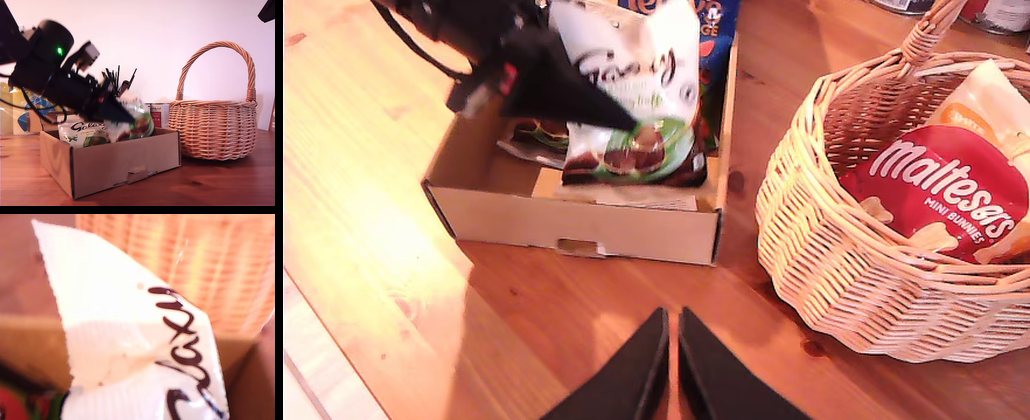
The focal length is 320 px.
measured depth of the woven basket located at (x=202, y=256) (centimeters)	19.3
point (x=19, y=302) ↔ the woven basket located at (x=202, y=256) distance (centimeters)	16.3
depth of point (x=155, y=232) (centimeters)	19.9
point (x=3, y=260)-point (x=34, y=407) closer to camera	point (x=34, y=407)
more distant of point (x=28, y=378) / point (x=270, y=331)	point (x=270, y=331)
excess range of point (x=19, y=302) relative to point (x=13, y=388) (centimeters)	9.5
